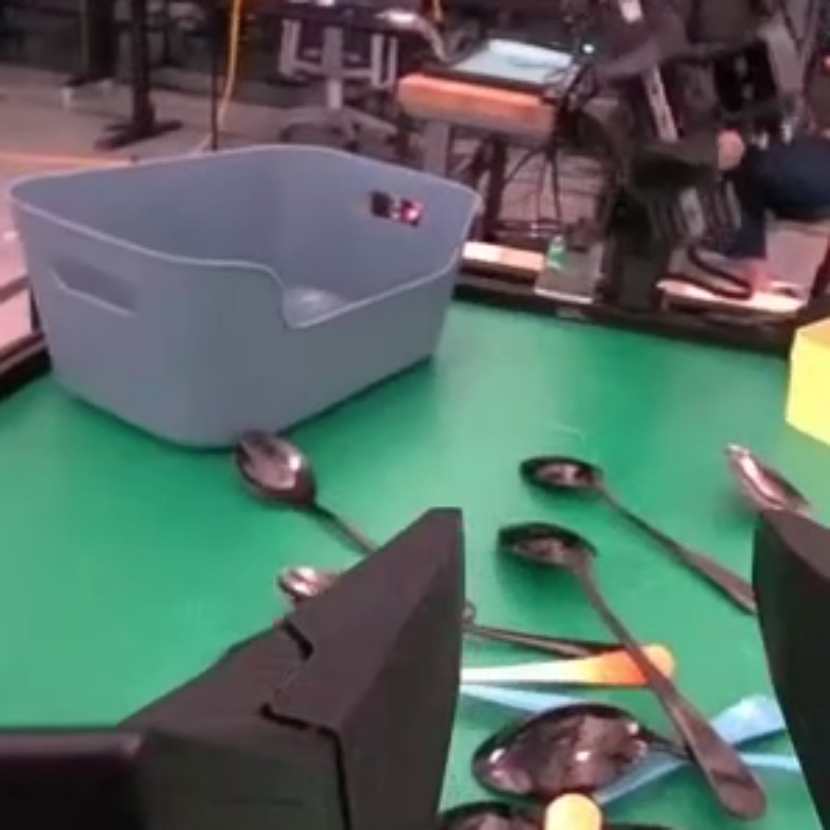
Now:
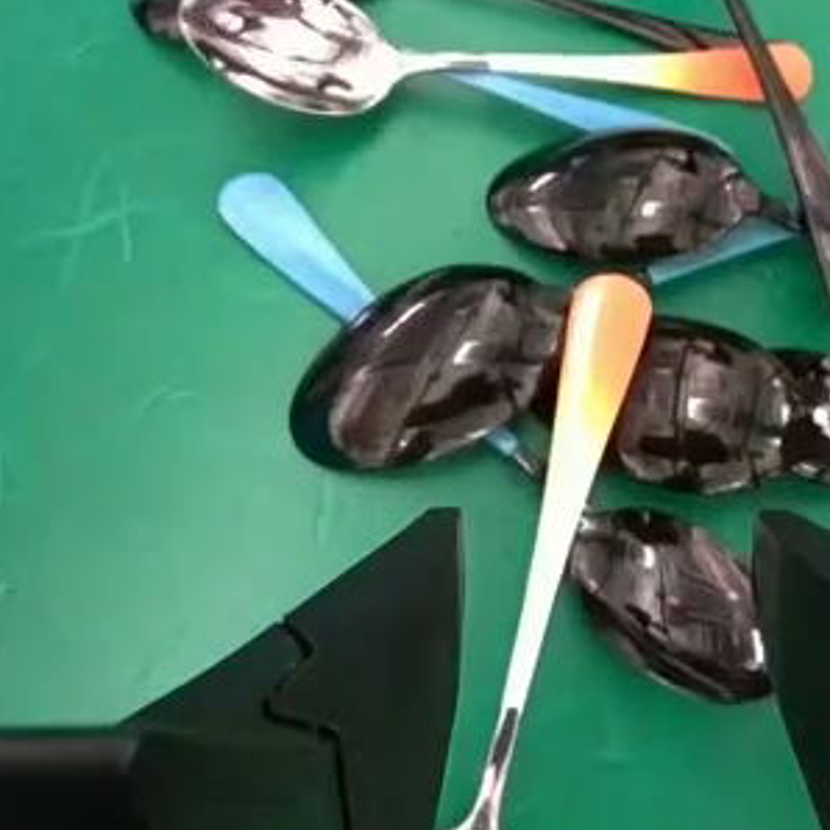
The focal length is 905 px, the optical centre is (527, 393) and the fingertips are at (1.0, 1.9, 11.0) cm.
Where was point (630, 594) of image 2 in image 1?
out of view
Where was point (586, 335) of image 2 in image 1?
out of view
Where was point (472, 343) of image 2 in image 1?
out of view
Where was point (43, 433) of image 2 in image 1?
out of view
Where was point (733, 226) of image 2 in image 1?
[643, 760]
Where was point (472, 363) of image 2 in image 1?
out of view
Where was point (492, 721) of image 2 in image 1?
out of view
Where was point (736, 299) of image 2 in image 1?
[653, 811]
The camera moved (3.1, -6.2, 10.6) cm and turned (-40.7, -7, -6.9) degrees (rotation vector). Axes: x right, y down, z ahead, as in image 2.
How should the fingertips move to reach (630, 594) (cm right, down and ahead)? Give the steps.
Match in image 1: out of view, so can't triangulate
Depth by eye ≈ 18.7 cm
Right of the camera = (x - centre x) · depth / focal length = (630 - 527) · 18.7 / 905 = 2.1 cm
Down from the camera = (y - centre y) · depth / focal length = (594 - 393) · 18.7 / 905 = 4.2 cm
Offset = (right, down, depth) - fingertips = (2.1, 4.2, 18.7) - (1.0, 1.9, 11.0) = (1.1, 2.3, 7.7) cm
Between the fingers? no
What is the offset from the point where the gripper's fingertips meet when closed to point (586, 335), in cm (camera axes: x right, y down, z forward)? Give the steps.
Match in image 1: out of view, so can't triangulate
Depth by eye ≈ 20.2 cm
Right of the camera = (x - centre x) · depth / focal length = (586 - 527) · 20.2 / 905 = 1.3 cm
Down from the camera = (y - centre y) · depth / focal length = (335 - 393) · 20.2 / 905 = -1.3 cm
Offset = (right, down, depth) - fingertips = (1.3, -1.3, 20.2) - (1.0, 1.9, 11.0) = (0.3, -3.2, 9.2) cm
Between the fingers? no
